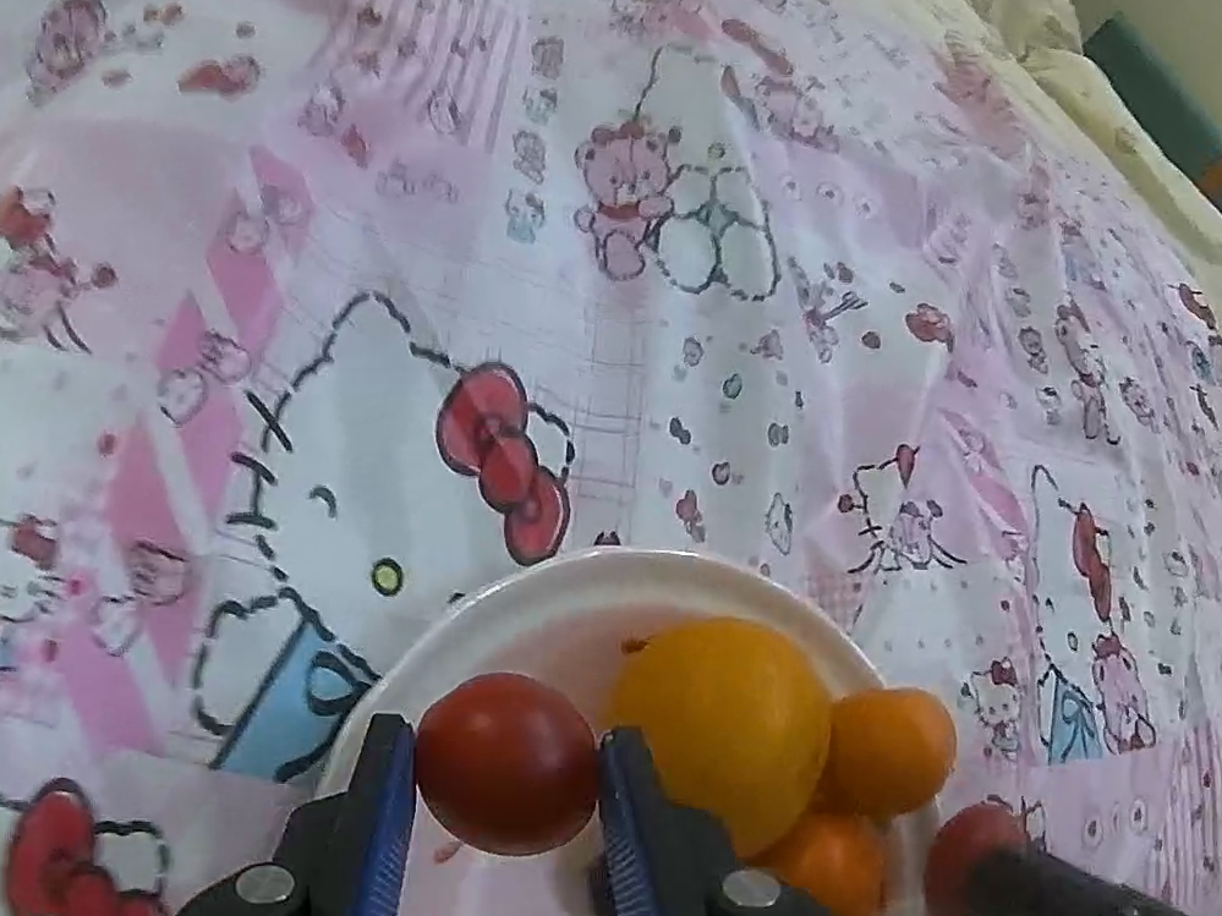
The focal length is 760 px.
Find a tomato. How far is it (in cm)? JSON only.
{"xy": [508, 766], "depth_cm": 11.4}
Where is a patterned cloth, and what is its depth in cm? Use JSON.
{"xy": [338, 208], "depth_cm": 20.6}
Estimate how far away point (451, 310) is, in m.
0.218
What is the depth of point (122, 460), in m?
0.156
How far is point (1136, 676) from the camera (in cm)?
28.0
